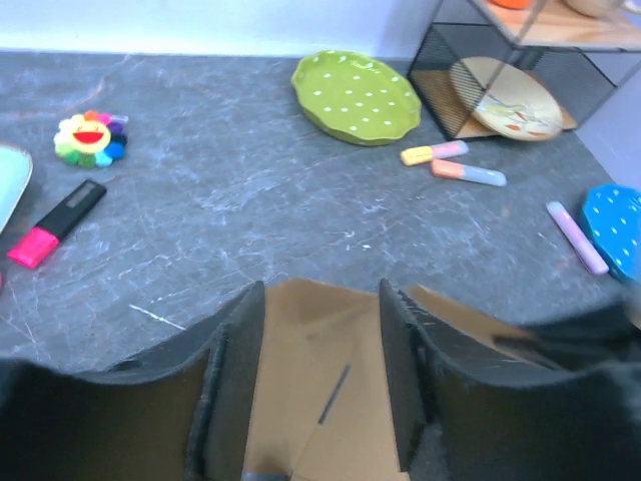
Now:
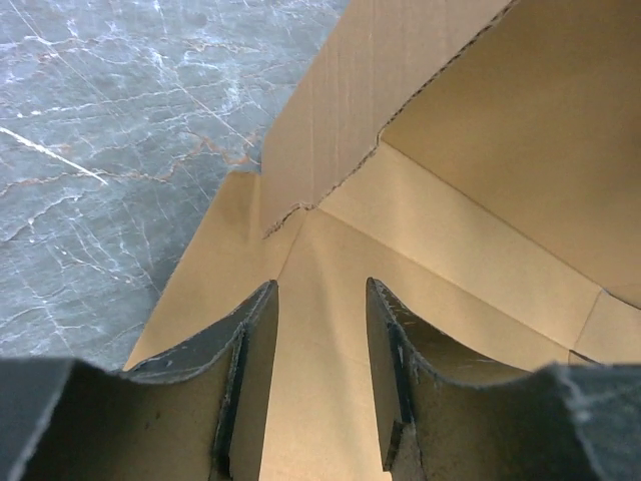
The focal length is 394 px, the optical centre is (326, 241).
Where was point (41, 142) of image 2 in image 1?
[162, 316]
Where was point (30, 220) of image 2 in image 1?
hidden
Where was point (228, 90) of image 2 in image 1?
[267, 267]
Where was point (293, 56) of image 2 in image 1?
[308, 236]
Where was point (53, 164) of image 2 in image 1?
[168, 328]
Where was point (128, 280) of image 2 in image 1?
hidden
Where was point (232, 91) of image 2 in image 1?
[269, 267]
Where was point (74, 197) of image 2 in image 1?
hidden
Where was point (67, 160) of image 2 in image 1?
[175, 324]
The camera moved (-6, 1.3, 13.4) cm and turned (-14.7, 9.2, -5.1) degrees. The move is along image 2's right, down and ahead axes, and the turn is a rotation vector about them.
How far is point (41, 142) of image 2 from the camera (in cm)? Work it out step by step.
Match in image 1: (162, 316)
Lens distortion: small
Corrected for the turn = (162, 316) rotated by (14.7, -9.2, 5.1) degrees = (82, 197)
Shift in y = 197 − 142 = 55 px
Pixels from centre = 197 − 241 = -44 px
Depth = (focal length × move down − pixels from centre × move ahead) / shift = (394 × 1.3 − (-44) × 13.4) / 55 = (512.2 − (-589.6)) / 55 = 1101.8 / 55 = 20.0 cm
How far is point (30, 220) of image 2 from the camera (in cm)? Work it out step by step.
Match in image 1: hidden, so can't triangulate
Depth by eye ≈ 19.1 cm
